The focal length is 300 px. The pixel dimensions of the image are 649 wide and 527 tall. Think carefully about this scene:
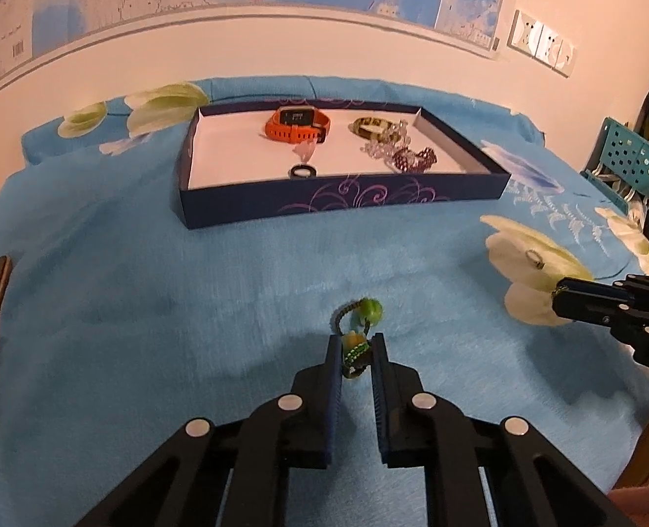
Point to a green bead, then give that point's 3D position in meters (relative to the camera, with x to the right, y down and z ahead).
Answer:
[363,312], at (0.020, 0.025, 0.155)

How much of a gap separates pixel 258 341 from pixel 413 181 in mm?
167

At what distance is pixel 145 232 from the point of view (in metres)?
0.188

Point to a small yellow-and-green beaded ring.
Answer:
(355, 354)

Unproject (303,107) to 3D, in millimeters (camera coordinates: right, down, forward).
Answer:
(-28, -181, 319)

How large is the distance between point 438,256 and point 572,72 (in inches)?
29.51

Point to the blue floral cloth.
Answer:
[155,294]

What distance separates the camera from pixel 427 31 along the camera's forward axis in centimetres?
36.3

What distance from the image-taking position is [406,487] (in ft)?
0.323

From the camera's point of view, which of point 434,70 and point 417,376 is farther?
point 434,70

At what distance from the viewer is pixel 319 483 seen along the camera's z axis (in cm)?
9.9

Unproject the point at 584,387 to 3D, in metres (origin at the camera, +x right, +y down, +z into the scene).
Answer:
(0.165, 0.081, 0.129)

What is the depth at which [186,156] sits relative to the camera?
21.7cm

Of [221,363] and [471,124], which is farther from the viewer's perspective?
[471,124]

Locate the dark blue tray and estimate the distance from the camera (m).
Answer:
(342, 201), 0.221 m

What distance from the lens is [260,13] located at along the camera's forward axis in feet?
0.976

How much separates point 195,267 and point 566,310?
23.2 centimetres

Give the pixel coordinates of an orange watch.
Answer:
(298,124)

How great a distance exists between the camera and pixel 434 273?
0.190m

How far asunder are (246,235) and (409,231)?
11.7 centimetres

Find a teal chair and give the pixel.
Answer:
(628,161)

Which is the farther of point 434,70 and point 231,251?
point 434,70

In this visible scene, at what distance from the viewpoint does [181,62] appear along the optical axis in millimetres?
315
